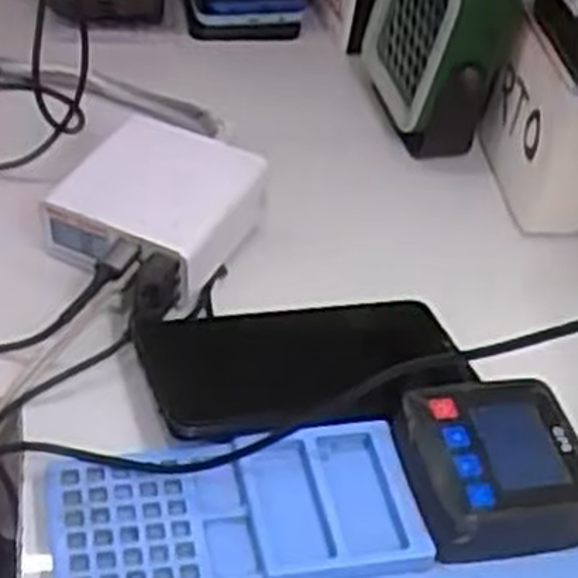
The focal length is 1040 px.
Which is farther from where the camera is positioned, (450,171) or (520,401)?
(450,171)

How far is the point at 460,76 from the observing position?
59.4 cm

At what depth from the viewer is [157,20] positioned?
0.71 m

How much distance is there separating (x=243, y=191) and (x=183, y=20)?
23.9 cm

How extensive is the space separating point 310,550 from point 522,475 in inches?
3.65

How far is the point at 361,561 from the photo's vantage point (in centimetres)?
41.1

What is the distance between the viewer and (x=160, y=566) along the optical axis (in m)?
0.40

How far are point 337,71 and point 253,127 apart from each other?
0.381ft

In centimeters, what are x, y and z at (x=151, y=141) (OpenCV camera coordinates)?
(-7.4, -7.9, 56.1)

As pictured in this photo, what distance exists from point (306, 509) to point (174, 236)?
147 millimetres

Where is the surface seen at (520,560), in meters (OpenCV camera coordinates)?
(0.095, 0.111, 0.429)

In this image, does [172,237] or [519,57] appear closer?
[172,237]

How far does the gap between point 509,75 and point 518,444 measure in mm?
259

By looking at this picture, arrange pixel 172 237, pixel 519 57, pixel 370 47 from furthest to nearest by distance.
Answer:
pixel 370 47 → pixel 519 57 → pixel 172 237

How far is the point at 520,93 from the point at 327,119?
11.4 centimetres

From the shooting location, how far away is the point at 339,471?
454 mm

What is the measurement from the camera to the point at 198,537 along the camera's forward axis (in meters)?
0.41

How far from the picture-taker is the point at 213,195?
20.57 inches

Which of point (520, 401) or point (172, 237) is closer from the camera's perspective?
point (520, 401)

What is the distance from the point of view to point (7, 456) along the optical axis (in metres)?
0.44

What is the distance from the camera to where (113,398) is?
1.634 ft

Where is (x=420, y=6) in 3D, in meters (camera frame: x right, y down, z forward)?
(0.077, -0.166, 0.629)

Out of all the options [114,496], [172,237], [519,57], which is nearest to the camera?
[114,496]
